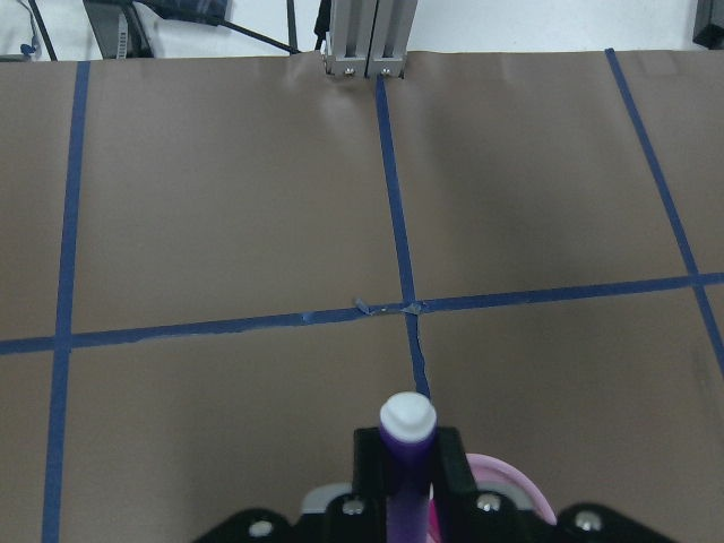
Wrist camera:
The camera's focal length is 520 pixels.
- Give me the direct distance from the point at [189, 166] to the point at [687, 143]. (Unit: inches)
- about 17.0 inches
- Please report the distance between the lens and the point at [63, 240]. (Unit: inches)
- about 15.4 inches
- What is the depth value of the point at [605, 220], in inches?
- about 16.9 inches
- At what distance from the camera does the point at [220, 291] appear, in inches?
- about 15.2 inches
- depth of the point at [65, 360]
(Unit: inches)
- about 14.2 inches
